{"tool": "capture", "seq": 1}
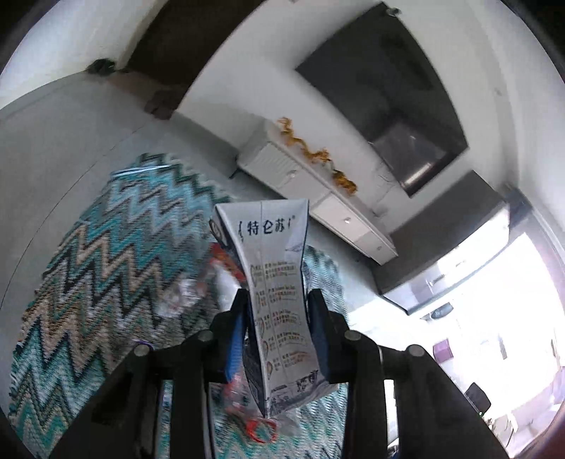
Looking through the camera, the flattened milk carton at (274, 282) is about 10.4 centimetres away.
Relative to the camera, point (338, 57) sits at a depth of 99.6 centimetres.
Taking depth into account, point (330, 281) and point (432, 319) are 357.6 centimetres apart.
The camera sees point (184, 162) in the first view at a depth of 42.6 centimetres.
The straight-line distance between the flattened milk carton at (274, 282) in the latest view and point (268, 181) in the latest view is 139.5 centimetres.
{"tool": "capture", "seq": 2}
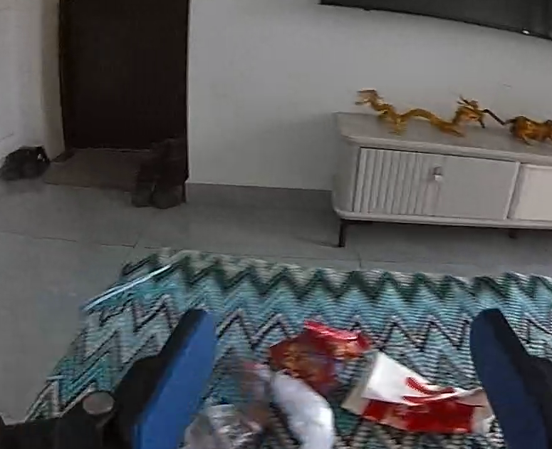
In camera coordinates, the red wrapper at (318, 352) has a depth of 38.5 centimetres.
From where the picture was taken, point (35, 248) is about 148.3 centimetres away.
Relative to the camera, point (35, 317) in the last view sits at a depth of 116.4 centimetres.
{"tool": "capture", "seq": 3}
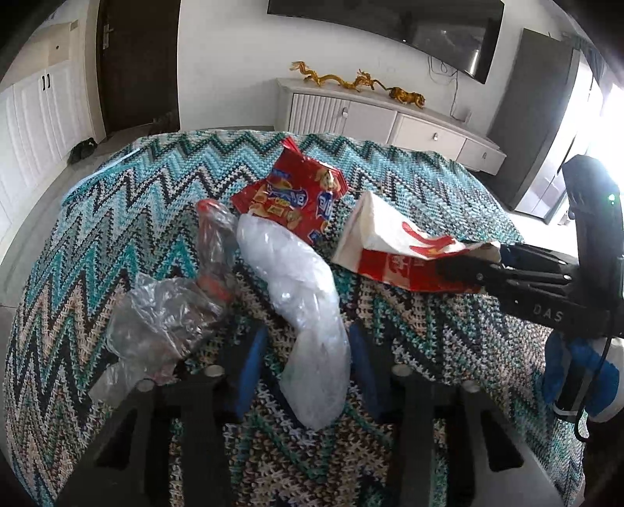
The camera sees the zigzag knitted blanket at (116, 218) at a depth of 15.7 centimetres.
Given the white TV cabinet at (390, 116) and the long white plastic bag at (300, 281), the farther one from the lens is the white TV cabinet.
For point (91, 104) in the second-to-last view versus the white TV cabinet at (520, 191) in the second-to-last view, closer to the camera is the white TV cabinet at (520, 191) in the second-to-last view.
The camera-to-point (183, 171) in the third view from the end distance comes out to 41.1 centimetres.
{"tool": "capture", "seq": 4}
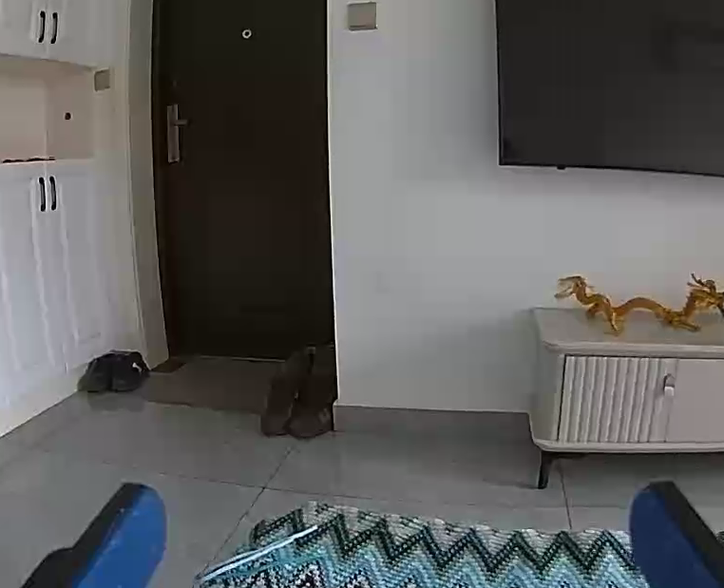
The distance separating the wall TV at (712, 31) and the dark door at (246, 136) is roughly 178.4 centimetres.
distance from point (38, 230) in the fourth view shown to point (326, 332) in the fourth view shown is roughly 123.1 centimetres
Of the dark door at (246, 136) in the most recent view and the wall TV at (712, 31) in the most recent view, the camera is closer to the wall TV.
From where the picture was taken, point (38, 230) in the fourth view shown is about 194.8 centimetres away.
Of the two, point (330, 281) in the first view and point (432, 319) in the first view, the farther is point (432, 319) in the first view.
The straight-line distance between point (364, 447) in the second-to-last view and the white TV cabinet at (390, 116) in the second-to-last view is 139.1 centimetres.
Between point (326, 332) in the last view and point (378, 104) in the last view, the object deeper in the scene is point (326, 332) in the last view.
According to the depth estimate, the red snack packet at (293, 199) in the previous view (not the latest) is 16.5 centimetres from the camera.
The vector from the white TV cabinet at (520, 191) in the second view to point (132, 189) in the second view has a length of 163.2 centimetres.
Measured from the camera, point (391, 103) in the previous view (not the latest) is 102.8 centimetres away.
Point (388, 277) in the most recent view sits 170.3 centimetres from the camera.
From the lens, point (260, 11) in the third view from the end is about 146.3 centimetres away.
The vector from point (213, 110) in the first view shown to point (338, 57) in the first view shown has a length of 93.7 centimetres.
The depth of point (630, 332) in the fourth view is 136.0 centimetres.
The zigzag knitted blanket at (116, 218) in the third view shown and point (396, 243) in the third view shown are 22.4 centimetres apart.
